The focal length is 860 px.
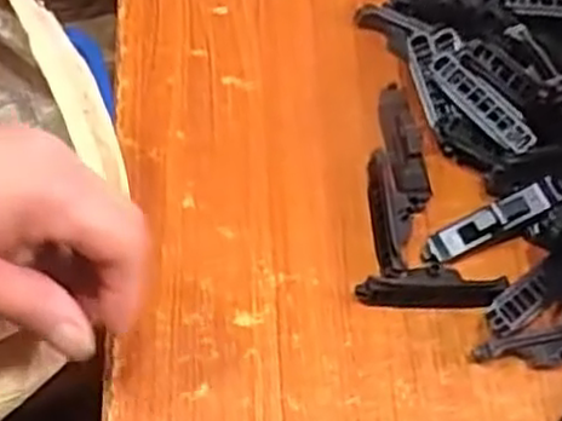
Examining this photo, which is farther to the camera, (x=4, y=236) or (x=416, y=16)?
(x=416, y=16)

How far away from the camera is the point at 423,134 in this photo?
51.8 cm

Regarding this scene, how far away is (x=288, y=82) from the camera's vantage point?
21.29 inches

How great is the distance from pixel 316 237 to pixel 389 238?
0.040 m

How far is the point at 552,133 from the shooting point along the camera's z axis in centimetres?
49.5

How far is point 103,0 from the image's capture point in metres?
0.931

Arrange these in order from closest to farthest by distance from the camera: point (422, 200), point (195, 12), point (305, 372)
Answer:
point (305, 372) → point (422, 200) → point (195, 12)

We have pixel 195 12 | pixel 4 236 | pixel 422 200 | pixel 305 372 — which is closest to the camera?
pixel 4 236

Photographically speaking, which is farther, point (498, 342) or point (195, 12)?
point (195, 12)

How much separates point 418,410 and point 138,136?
8.61 inches

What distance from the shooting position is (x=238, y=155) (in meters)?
0.500

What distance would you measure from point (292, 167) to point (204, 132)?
0.057 meters

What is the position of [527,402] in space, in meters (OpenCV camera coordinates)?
(0.126, 0.100, 0.446)

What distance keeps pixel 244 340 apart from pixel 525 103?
209 millimetres

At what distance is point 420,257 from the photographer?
0.482 meters

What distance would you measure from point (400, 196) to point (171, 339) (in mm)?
154

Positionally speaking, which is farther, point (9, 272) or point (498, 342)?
point (498, 342)

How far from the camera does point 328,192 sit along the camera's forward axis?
492mm

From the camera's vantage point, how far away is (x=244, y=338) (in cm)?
44.2

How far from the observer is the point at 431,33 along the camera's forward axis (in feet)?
1.756

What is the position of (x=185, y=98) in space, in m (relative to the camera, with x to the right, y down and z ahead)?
(-0.059, -0.065, 0.521)

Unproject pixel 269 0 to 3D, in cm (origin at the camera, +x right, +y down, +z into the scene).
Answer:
(-1.0, -13.4, 57.9)

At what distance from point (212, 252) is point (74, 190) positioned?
0.145 meters
